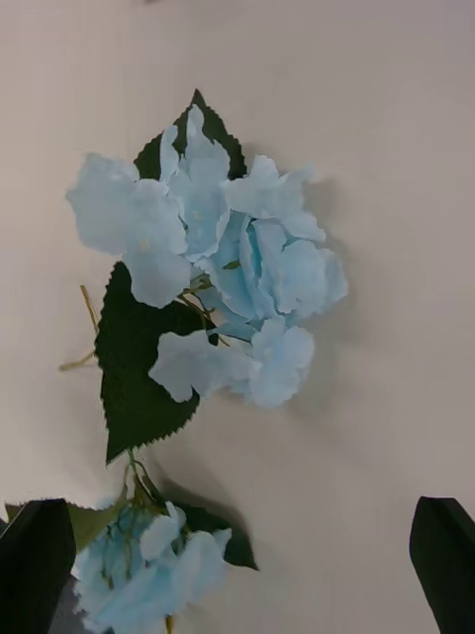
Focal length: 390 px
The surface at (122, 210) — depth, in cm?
16.3 centimeters
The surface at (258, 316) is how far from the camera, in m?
0.192 meters
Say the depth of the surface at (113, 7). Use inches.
10.5 inches
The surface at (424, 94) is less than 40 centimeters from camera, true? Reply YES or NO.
YES
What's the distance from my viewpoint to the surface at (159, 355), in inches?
6.9 inches
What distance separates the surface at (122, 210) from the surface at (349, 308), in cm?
13.5 centimeters
